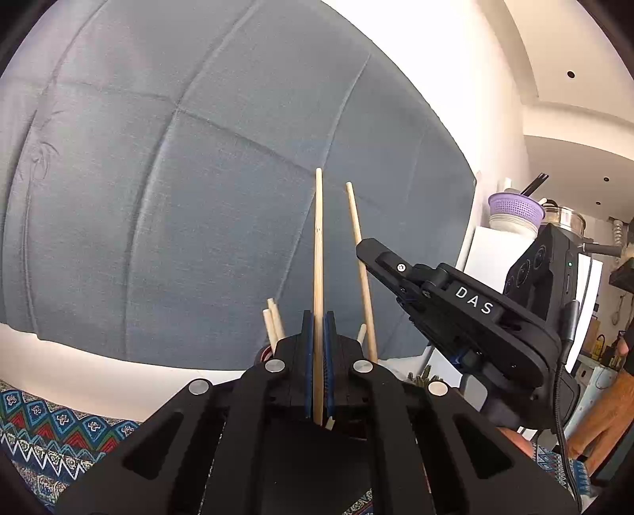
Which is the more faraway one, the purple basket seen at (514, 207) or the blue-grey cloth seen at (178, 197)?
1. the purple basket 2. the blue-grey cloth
1. the purple basket

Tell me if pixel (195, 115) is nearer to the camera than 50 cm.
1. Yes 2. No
1. Yes

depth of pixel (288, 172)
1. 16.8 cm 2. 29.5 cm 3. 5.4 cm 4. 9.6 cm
2. 29.5 cm

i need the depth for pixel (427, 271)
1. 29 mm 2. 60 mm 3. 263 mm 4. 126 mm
4. 126 mm

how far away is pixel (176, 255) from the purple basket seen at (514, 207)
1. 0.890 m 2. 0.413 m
1. 0.890 m

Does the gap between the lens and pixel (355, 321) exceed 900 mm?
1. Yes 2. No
2. No

